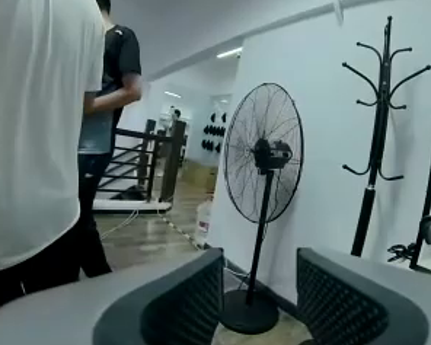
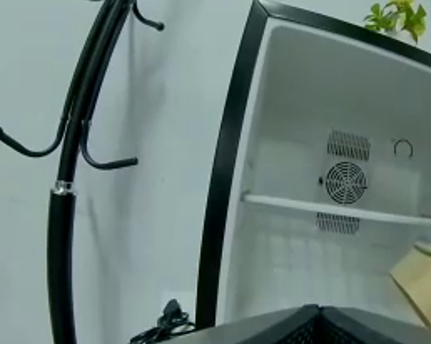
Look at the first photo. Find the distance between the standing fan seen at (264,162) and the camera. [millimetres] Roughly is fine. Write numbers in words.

one thousand one hundred seventy-three millimetres

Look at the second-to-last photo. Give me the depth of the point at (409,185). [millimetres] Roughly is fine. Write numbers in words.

seven hundred sixty-seven millimetres

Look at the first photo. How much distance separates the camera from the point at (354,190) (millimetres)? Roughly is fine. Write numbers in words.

nine hundred ninety-seven millimetres

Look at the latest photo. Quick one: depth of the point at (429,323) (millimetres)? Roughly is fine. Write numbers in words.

one hundred twenty-five millimetres

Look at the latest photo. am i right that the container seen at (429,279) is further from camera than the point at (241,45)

no

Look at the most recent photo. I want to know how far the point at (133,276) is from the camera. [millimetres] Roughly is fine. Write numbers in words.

six hundred seventy millimetres

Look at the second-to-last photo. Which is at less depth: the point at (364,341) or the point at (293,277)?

the point at (364,341)

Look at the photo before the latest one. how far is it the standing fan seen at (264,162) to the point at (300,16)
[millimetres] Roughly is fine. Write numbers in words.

one thousand one hundred eighty-five millimetres

